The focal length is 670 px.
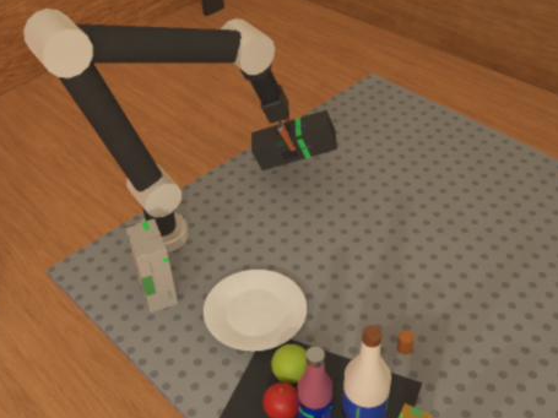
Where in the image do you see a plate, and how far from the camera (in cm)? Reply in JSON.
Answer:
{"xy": [255, 310], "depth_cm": 144.4}

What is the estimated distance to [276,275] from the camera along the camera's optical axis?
150.1 cm

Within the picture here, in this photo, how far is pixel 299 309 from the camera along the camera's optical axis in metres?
1.430

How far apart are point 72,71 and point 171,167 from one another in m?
1.769

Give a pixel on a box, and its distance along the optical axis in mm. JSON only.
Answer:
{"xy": [302, 136], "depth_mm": 1651}

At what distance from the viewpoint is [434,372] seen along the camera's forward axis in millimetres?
1325

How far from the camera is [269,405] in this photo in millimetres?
1222

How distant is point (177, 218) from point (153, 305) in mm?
258

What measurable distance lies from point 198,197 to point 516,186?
813mm

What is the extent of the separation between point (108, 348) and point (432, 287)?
4.028 feet

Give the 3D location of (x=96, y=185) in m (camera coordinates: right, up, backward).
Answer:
(-0.791, 0.100, -2.879)

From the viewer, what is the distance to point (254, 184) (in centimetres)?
176.0

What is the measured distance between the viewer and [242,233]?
1.627m

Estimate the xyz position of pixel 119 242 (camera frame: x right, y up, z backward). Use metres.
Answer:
(-0.388, -0.081, -1.619)

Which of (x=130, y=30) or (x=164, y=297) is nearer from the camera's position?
(x=130, y=30)

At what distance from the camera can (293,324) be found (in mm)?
1403

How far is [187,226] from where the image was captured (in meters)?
1.621

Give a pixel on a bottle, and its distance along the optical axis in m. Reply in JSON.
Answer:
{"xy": [366, 394], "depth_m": 1.079}
